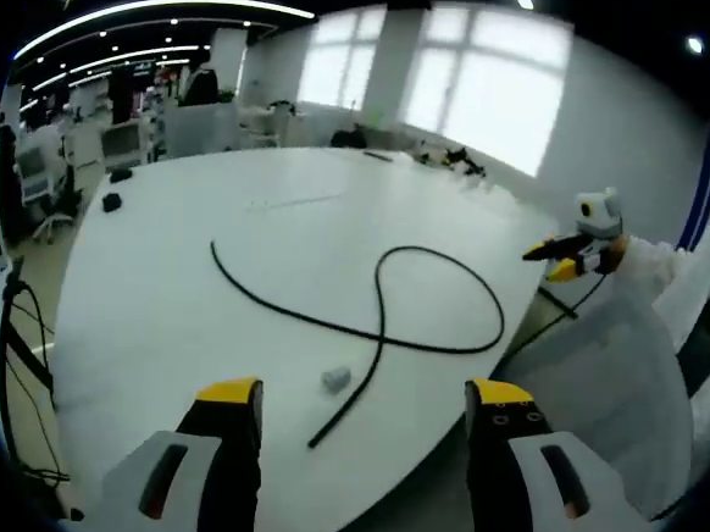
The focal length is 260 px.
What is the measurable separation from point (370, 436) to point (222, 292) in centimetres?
27.5

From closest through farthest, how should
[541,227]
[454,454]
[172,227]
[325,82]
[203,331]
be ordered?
[454,454] < [203,331] < [172,227] < [541,227] < [325,82]

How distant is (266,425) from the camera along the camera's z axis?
0.212 meters

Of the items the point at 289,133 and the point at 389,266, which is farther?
the point at 289,133

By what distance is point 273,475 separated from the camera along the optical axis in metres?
0.171

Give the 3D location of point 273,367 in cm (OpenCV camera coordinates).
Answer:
(-9.3, 11.6, 27.0)

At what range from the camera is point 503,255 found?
673 millimetres

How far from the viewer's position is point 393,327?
1.195 ft

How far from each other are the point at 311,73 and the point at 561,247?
4.341 metres

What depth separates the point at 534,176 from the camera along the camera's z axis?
1.835 metres

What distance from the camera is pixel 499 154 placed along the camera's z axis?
6.604 ft

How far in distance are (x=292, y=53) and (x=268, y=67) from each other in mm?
817

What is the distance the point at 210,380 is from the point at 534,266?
0.857 meters

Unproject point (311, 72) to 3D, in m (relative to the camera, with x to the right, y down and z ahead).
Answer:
(-0.714, -3.080, 3.241)

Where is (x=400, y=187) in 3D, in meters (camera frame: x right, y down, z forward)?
(0.176, -0.305, 0.957)

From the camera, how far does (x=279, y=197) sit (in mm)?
650

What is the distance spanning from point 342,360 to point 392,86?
3170 mm

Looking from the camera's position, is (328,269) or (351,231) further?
(351,231)

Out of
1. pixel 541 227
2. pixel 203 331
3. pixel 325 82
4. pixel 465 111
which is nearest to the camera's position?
pixel 203 331

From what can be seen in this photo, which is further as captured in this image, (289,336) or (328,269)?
(328,269)

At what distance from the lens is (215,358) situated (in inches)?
10.10

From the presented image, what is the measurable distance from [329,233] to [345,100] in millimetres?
3307

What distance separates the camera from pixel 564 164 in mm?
1584
